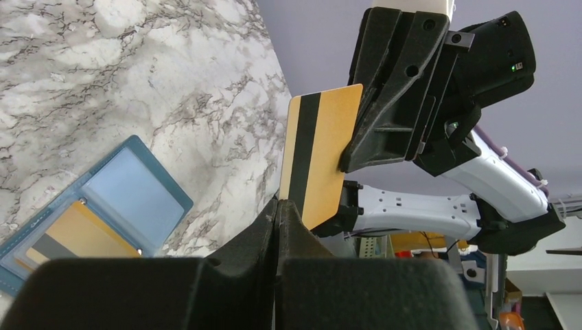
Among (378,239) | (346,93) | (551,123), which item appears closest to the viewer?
(346,93)

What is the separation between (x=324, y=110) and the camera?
14.5 cm

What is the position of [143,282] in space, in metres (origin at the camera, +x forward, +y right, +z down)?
(0.032, -0.016, 0.012)

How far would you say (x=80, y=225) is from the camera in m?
0.239

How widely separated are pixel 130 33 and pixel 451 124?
0.370 m

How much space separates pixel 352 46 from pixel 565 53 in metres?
0.401

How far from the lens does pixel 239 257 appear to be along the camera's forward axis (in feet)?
0.253

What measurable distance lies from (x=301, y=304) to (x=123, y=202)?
0.295 metres

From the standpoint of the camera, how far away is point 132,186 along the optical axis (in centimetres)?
28.8

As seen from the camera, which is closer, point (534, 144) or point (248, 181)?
point (248, 181)

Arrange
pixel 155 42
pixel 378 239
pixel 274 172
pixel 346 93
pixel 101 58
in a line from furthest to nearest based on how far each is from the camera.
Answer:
pixel 378 239 → pixel 274 172 → pixel 155 42 → pixel 101 58 → pixel 346 93

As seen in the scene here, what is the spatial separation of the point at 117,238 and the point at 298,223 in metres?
0.228

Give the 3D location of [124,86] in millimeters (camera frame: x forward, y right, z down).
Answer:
(315, -181, -87)

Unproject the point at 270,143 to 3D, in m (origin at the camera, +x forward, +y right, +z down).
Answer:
(0.580, -0.046, -0.050)

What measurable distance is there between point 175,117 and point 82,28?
12.6 centimetres

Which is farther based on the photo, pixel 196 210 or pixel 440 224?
pixel 440 224

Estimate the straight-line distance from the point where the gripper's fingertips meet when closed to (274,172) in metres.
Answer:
0.429

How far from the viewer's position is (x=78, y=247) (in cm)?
23.3

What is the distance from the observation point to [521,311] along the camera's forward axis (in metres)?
2.526

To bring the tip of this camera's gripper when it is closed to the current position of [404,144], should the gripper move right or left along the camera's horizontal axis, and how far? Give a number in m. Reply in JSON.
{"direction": "right", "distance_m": 0.089}

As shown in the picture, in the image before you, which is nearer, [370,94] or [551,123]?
[370,94]

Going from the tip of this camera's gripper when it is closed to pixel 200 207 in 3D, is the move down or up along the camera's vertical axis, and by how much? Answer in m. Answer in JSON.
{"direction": "down", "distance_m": 0.032}

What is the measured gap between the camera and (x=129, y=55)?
1.077 ft

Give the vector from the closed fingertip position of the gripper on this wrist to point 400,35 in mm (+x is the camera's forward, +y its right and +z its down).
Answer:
(52, 80, -109)

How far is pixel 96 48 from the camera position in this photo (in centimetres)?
29.5

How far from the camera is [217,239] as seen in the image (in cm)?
40.0

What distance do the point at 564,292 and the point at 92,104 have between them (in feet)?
11.601
